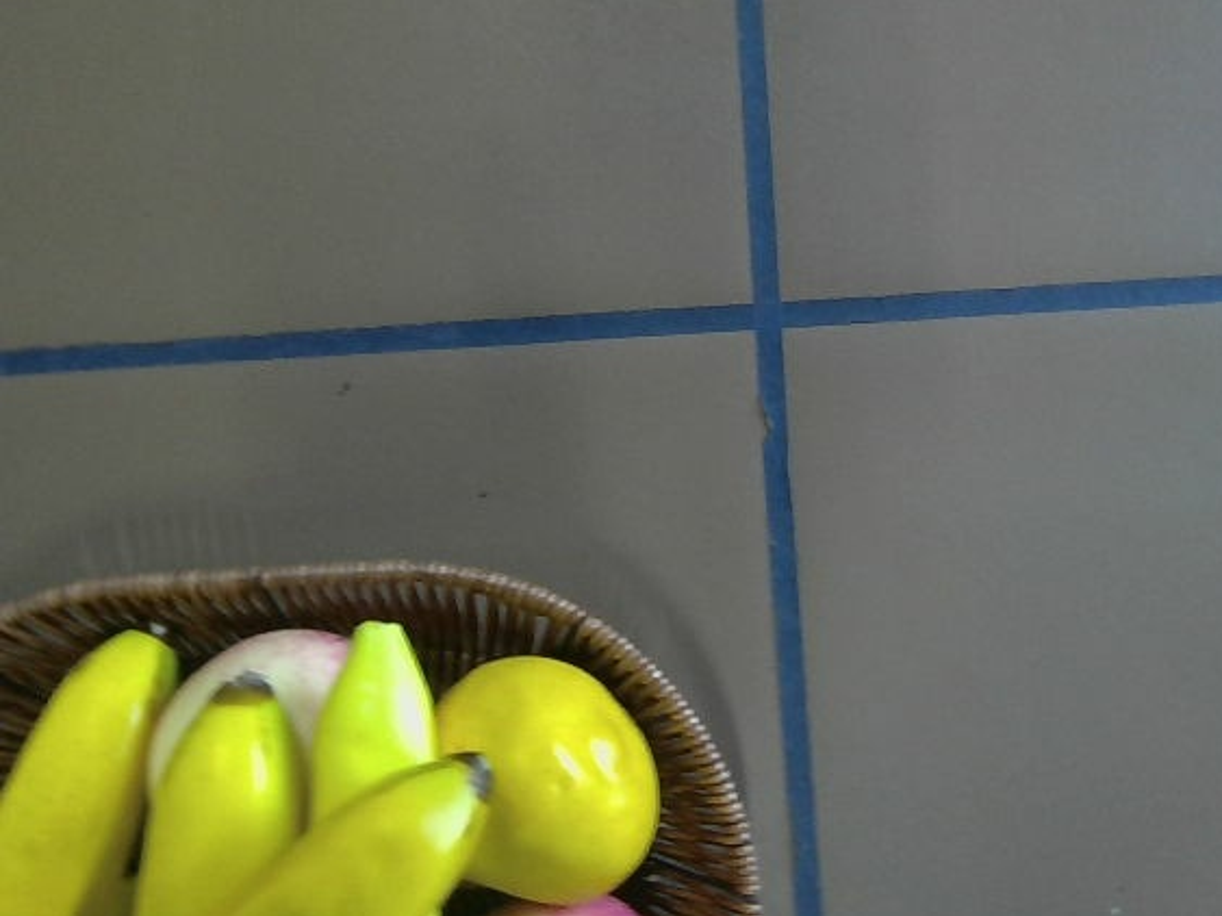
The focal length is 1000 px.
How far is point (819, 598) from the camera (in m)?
0.373
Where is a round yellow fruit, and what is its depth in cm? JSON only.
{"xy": [576, 789], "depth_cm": 29.3}
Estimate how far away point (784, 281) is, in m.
0.377
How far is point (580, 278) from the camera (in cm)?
37.7
